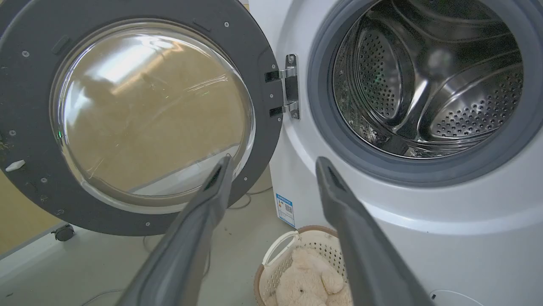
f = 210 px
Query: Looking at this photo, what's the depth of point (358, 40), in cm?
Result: Approximately 67.7 cm.
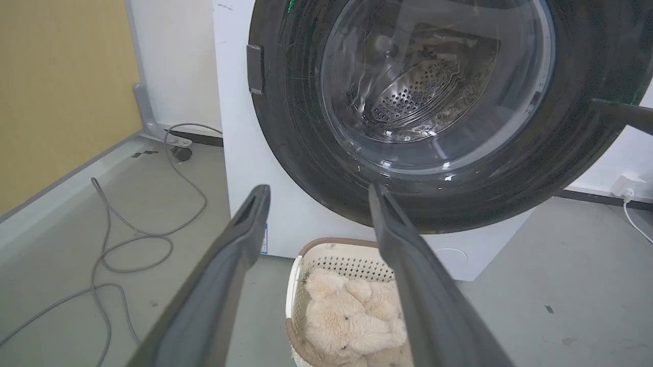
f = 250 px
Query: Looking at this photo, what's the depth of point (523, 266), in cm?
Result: Approximately 73.0 cm.
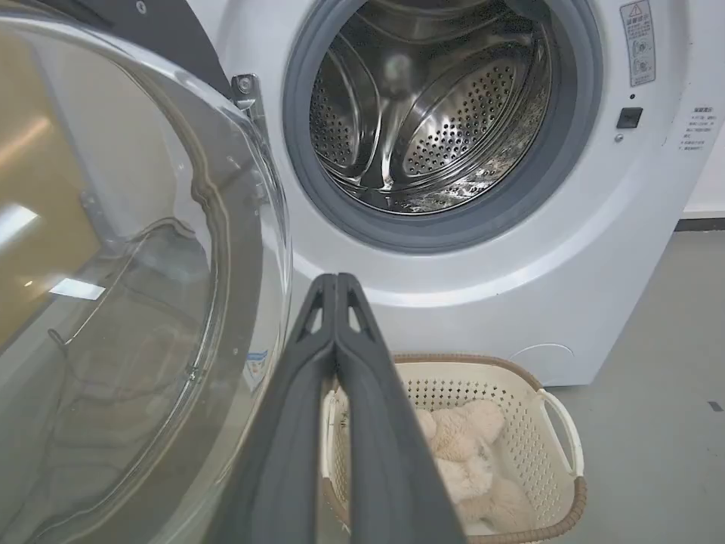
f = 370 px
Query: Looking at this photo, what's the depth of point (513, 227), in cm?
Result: Approximately 48.4 cm.
